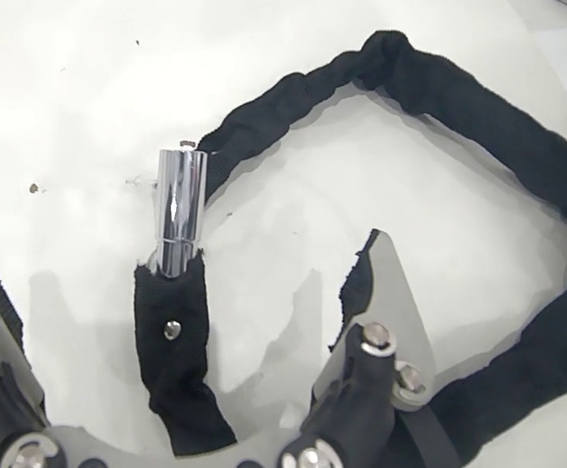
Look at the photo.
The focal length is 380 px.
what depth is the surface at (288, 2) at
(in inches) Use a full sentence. The surface at (288, 2) is at a depth of 8.9 inches.
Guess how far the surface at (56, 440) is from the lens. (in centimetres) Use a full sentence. The surface at (56, 440) has a depth from the camera of 5.5 centimetres.
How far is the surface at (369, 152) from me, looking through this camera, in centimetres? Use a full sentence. From where the picture was taken, the surface at (369, 152) is about 19.9 centimetres away.
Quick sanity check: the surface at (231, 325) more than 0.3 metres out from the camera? no
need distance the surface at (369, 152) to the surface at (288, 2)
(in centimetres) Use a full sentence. The direct distance between the surface at (369, 152) and the surface at (288, 2) works out to 10.9 centimetres.
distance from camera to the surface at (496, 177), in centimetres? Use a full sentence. The range from the camera to the surface at (496, 177) is 20.6 centimetres.
